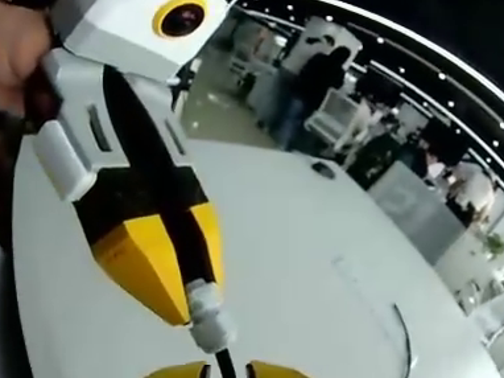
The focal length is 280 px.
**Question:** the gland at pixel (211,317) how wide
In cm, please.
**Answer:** My estimate is 1.6 centimetres.

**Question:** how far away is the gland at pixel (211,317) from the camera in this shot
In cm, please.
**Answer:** Roughly 11.0 centimetres from the viewpoint.

